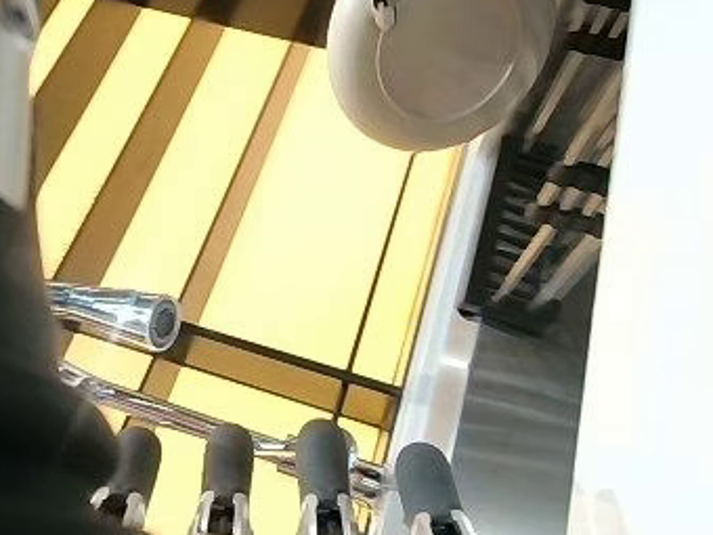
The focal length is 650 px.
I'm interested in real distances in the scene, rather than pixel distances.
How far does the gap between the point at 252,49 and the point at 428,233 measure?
41.4 cm

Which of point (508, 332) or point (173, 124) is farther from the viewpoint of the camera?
point (173, 124)

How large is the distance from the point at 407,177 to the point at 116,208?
1.303ft

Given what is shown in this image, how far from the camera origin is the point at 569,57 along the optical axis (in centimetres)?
63.8

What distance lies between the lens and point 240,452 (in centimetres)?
16.5

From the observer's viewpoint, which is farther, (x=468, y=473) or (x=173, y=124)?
(x=173, y=124)

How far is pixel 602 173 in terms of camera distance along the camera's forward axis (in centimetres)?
47.3

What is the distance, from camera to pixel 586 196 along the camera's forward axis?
0.491 m

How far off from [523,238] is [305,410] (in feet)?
0.970

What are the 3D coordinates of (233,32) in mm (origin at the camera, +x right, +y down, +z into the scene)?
(-195, -367, 1040)

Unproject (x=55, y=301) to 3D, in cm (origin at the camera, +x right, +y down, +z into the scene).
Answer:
(-24.4, 2.7, 49.9)

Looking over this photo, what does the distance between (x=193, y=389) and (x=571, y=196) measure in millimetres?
455

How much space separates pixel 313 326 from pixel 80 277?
30.2 centimetres

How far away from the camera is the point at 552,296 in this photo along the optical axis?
0.611 metres

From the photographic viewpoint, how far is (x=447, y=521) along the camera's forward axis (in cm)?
13.5

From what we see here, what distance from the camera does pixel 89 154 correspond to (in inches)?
35.29

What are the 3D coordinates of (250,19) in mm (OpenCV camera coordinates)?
(-170, -389, 1054)

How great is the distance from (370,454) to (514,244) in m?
0.268

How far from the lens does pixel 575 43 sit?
625 millimetres

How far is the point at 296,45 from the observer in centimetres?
104.1
